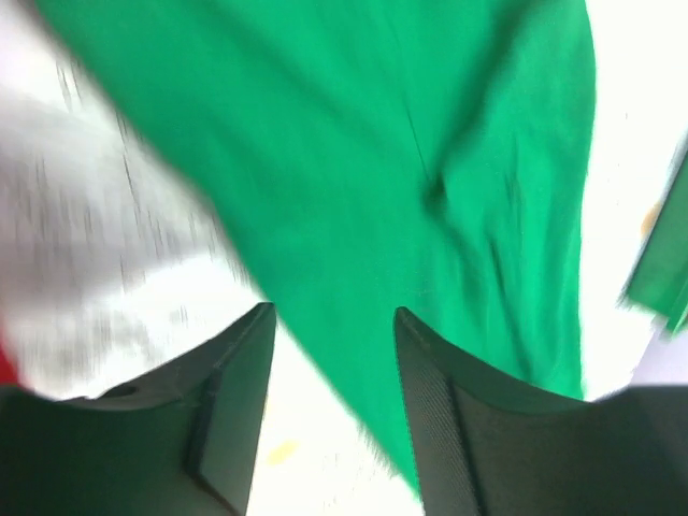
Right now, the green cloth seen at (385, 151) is 9 centimetres from the gripper tips.
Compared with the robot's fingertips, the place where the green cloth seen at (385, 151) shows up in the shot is higher.
